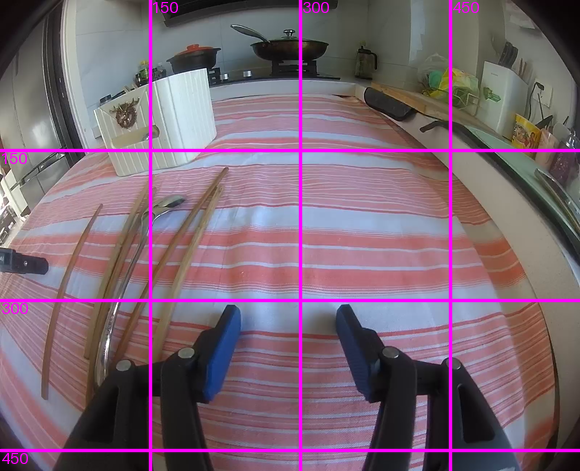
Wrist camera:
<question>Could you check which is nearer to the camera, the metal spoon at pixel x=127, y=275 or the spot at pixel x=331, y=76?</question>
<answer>The metal spoon at pixel x=127, y=275.</answer>
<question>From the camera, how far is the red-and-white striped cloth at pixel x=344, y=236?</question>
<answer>15.9 centimeters.</answer>
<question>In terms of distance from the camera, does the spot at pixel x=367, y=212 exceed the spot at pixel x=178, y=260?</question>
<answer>Yes.</answer>
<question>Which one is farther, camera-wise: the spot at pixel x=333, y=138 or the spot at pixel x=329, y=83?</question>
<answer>The spot at pixel x=329, y=83.</answer>
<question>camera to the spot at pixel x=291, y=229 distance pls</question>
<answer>16.4 centimeters.</answer>
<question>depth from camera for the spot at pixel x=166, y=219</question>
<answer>18.2 centimeters.</answer>
